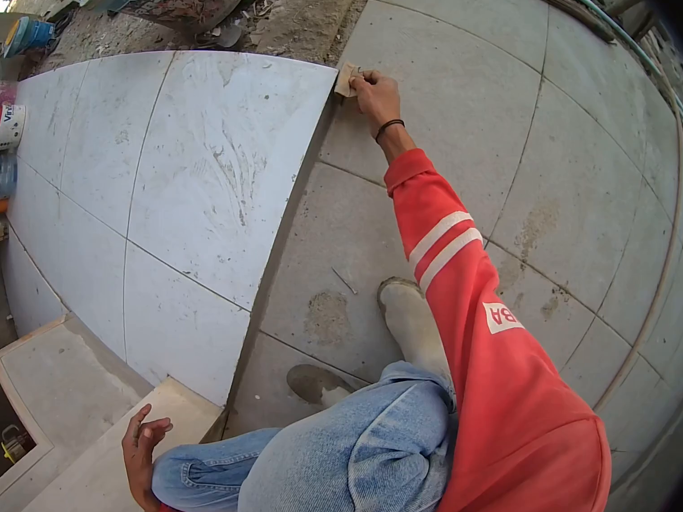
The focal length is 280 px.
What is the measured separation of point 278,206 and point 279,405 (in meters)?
0.536

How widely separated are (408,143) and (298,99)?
216 millimetres

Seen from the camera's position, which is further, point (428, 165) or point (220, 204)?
point (220, 204)

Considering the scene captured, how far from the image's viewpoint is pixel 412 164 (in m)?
0.348

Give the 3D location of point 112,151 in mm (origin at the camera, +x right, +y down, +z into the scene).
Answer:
(-610, -297, 521)

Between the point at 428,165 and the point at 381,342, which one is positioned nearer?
the point at 428,165

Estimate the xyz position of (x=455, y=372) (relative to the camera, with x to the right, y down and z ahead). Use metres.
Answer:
(0.119, 0.116, 0.247)

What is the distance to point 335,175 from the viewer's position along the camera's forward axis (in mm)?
506

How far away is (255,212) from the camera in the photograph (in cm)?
49.0

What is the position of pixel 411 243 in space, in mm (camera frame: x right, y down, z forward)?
(92, -17, 358)

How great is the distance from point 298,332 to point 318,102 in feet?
1.554

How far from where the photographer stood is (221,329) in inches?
22.45

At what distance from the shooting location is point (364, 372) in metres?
0.598

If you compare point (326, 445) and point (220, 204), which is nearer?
point (326, 445)

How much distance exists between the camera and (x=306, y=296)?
1.873 feet

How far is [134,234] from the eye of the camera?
1.862 ft

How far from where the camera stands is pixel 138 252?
1.899ft

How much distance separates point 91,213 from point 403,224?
89.7 cm

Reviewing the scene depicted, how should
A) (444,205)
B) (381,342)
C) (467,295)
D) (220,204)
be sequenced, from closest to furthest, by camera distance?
1. (467,295)
2. (444,205)
3. (220,204)
4. (381,342)

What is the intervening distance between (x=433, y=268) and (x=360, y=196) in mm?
231

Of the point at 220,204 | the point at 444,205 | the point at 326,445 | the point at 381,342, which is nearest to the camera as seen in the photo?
the point at 326,445

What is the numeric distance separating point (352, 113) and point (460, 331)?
1.351ft

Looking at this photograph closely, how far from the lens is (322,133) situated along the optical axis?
1.544 ft
